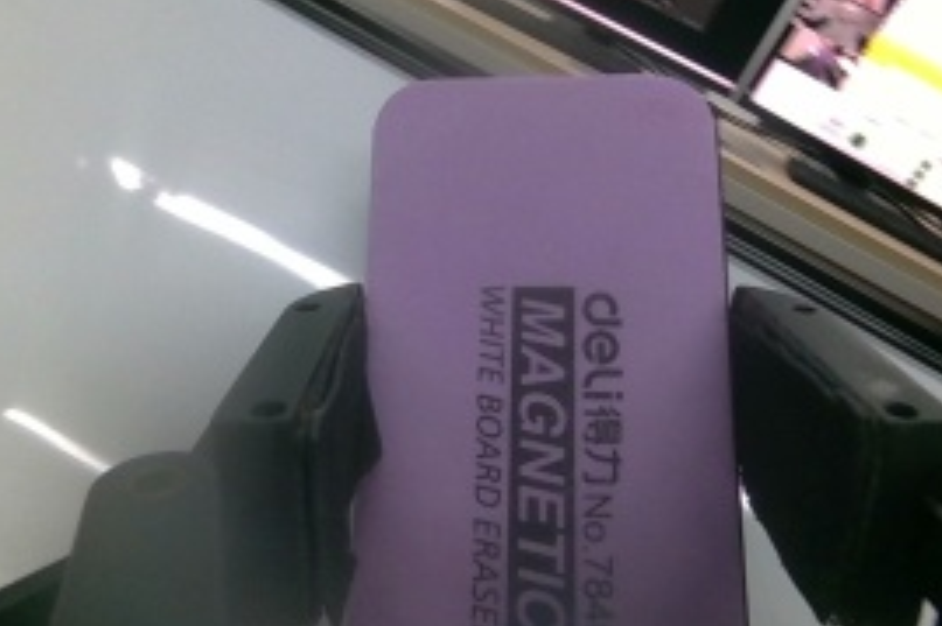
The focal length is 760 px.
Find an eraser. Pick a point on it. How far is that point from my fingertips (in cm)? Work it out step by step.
Where the fingertips would meet: at (538, 355), depth ~ 11.2 cm
Eraser: at (548, 585), depth ~ 8.9 cm
Forward = object depth - fingertip depth = 8.9 - 11.2 = -2.3 cm
Right of the fingertips ~ -0.1 cm
Down from the fingertips ~ 2.5 cm
Straight-line distance = sqrt(forward**2 + right**2 + down**2) = sqrt((-2.3)**2 + (-0.1)**2 + 2.5**2) = 3.4 cm
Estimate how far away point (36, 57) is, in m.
0.14
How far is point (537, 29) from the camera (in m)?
1.42
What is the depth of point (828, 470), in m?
0.07
